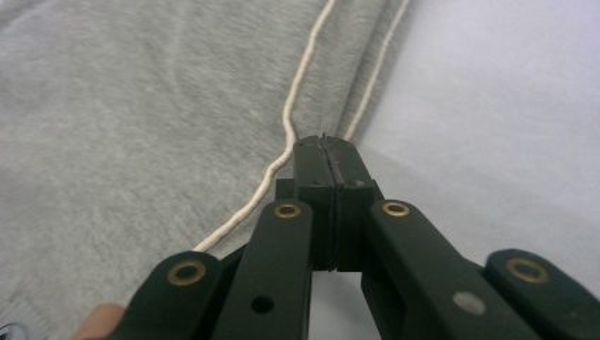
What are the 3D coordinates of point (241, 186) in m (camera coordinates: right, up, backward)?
(-0.023, -0.006, -0.124)

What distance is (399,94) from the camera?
0.128 meters

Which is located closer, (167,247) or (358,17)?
(167,247)

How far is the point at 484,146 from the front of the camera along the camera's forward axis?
112mm

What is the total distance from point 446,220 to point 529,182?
3.2 cm

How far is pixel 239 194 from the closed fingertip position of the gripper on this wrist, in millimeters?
34

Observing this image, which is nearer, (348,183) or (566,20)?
(348,183)

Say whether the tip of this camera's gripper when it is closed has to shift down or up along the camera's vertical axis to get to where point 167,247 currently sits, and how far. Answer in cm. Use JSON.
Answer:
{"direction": "down", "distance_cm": 2.1}

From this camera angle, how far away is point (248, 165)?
0.418 ft

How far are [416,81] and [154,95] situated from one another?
5.07 inches

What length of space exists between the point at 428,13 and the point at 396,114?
6.0 cm

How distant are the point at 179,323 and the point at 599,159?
5.32 inches

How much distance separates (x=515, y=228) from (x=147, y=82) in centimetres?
17.7

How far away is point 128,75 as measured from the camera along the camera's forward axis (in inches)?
6.65

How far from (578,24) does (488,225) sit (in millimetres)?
100

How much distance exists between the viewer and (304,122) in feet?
0.424

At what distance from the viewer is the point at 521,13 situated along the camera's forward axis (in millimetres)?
136

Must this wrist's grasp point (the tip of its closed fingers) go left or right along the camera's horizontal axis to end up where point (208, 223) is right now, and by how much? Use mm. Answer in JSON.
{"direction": "left", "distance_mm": 44}

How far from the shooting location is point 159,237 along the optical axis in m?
0.120

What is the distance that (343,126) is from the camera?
0.122 m

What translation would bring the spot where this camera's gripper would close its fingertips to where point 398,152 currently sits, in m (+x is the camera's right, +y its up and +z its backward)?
(0.029, 0.015, -0.004)

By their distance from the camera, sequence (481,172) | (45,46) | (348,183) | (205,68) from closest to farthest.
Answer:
(348,183), (481,172), (205,68), (45,46)

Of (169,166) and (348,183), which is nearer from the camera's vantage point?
(348,183)

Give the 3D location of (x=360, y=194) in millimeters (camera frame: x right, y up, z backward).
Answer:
(16, -6, -80)

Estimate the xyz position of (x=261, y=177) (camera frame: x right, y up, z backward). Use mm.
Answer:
(-15, -3, -123)

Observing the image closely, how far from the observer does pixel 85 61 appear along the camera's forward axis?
179mm

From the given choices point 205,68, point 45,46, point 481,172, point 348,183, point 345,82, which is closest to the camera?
point 348,183
